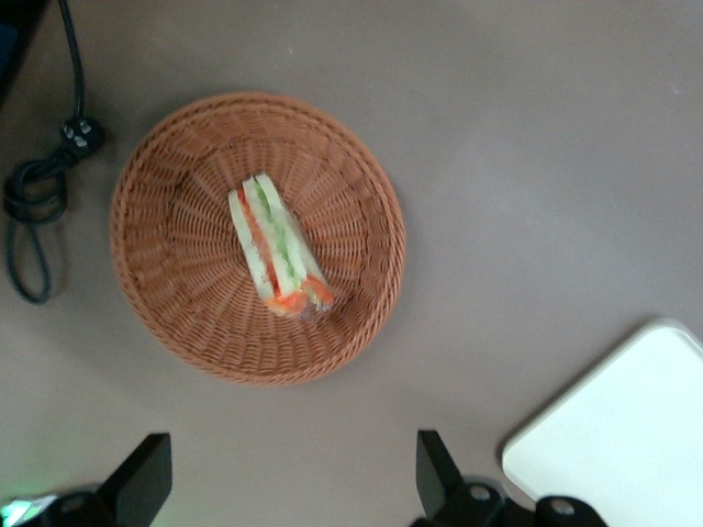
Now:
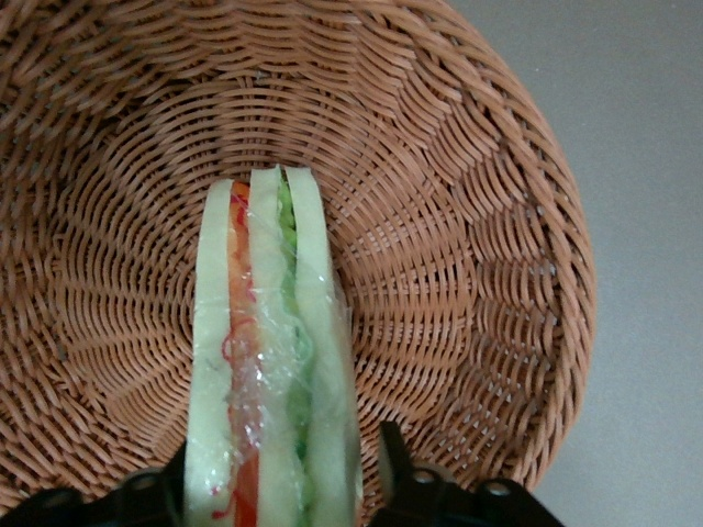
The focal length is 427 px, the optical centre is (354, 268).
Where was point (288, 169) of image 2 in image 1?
[256, 177]
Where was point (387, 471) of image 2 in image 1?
on the gripper
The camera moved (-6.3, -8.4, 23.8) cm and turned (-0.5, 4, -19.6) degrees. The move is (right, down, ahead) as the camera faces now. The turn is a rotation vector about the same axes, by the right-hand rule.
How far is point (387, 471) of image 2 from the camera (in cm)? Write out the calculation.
Match in image 1: it moves with the camera, so can't triangulate
Estimated depth ≈ 12.9 cm
